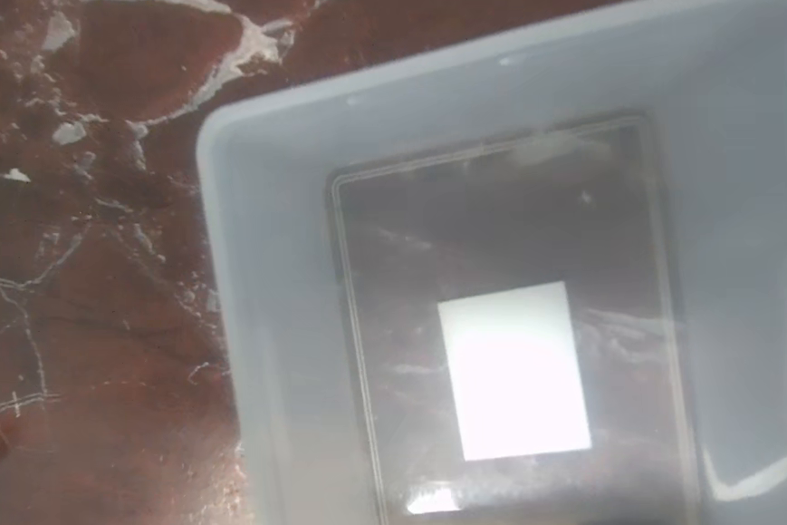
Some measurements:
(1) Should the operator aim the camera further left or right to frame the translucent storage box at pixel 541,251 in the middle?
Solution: right
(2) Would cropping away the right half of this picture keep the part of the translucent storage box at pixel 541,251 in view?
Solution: no
